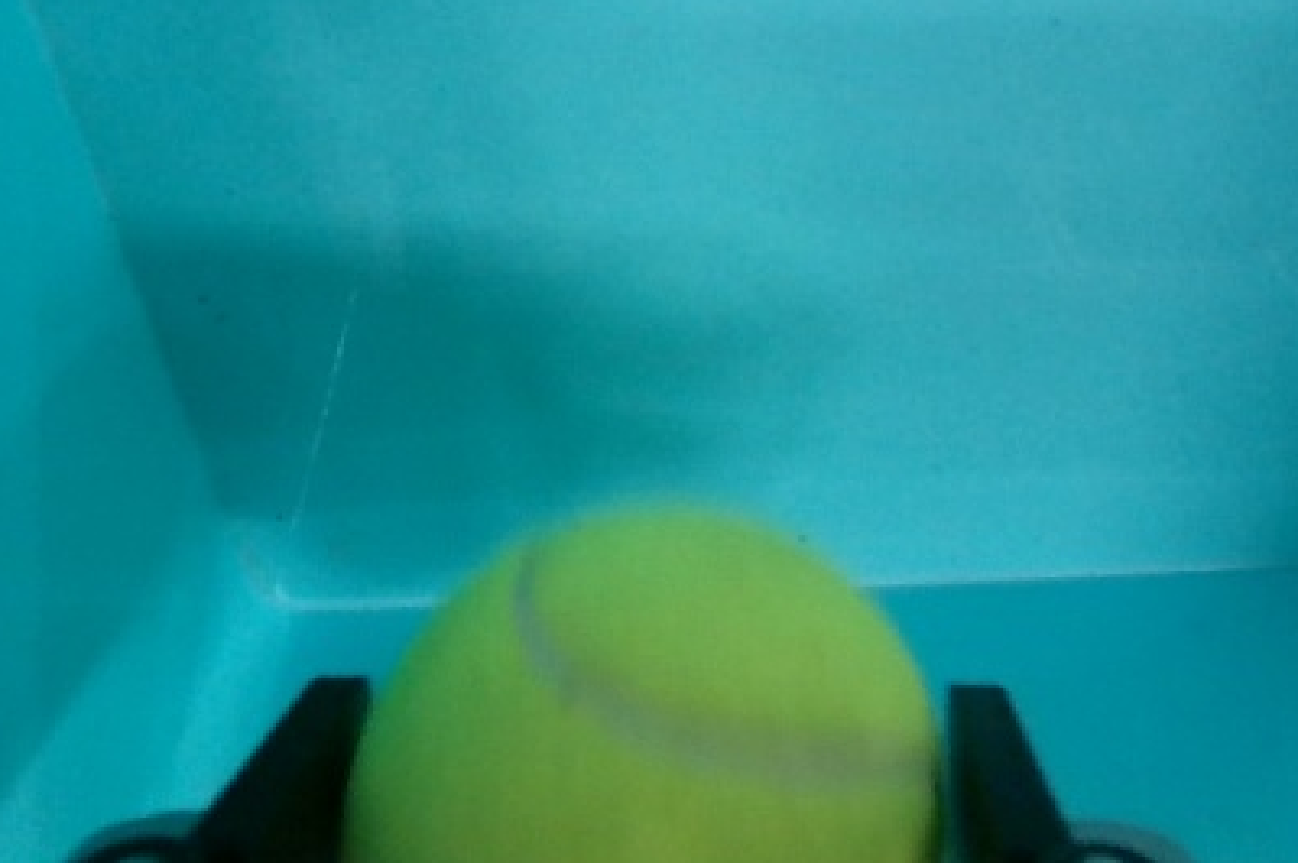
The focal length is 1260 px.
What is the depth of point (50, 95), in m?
0.15
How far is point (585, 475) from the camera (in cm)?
20.8
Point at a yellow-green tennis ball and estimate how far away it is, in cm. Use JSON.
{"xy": [647, 790], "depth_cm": 12.0}
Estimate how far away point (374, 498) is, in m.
0.21
